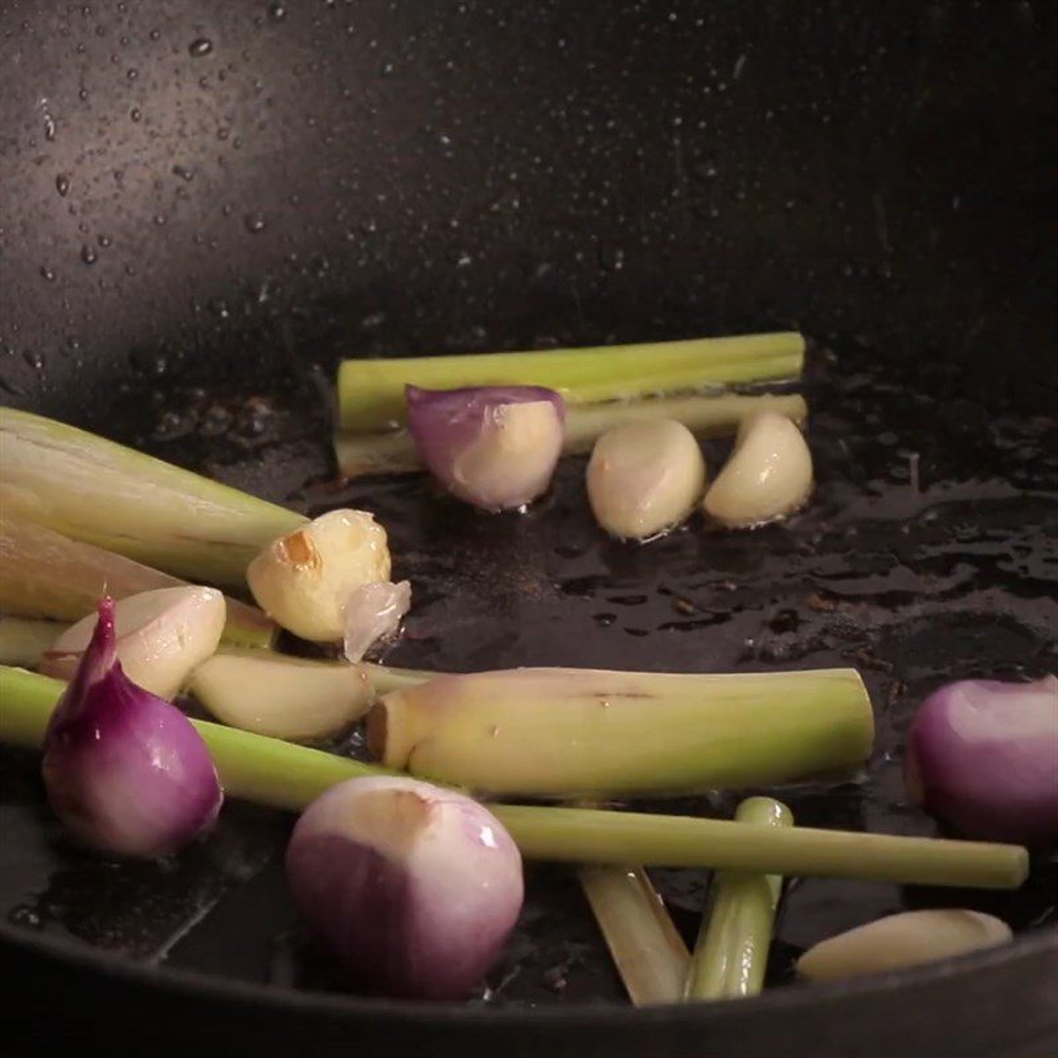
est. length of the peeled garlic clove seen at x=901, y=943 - 2.6 cm
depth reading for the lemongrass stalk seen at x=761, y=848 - 31.4 cm
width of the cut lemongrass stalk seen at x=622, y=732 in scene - 1.7 cm
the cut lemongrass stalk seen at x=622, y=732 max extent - 6.8 cm
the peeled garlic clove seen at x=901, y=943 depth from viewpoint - 30.4 cm
